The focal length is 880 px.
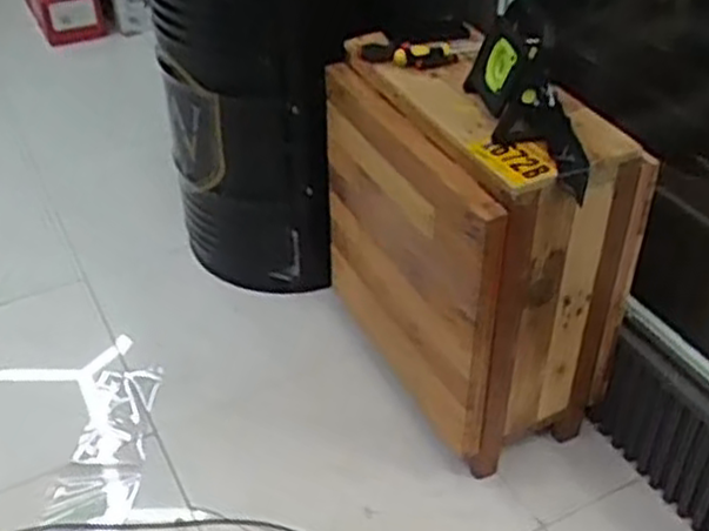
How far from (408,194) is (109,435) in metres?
0.90

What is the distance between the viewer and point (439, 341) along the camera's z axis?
1628 mm

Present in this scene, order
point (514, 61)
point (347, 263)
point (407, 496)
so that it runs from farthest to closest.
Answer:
point (347, 263) > point (407, 496) > point (514, 61)

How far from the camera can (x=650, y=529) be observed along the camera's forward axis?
170.6cm

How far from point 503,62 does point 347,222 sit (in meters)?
0.63

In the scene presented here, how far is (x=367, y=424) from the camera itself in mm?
1878

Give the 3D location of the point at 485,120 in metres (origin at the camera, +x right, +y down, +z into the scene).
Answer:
(0.222, -0.247, 1.486)

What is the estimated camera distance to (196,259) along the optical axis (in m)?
2.35

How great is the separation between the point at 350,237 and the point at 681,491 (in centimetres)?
85.0

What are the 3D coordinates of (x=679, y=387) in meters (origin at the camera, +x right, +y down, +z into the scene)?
(0.626, 0.235, 1.675)

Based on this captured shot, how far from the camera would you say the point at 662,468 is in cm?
175.1

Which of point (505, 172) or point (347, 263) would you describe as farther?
point (347, 263)

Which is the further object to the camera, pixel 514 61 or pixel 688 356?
pixel 688 356

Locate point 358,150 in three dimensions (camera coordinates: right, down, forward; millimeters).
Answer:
(7, -226, 1726)

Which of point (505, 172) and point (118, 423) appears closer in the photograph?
point (505, 172)

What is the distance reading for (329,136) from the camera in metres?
1.85

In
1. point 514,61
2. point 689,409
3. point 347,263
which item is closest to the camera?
point 514,61

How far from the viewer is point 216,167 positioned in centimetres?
209.5

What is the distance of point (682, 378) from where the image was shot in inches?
66.48

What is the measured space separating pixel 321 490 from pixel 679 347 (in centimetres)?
78.3

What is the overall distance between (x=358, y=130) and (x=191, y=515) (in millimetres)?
828

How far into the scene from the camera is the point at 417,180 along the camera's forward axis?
1532mm

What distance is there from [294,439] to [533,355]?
0.58 m
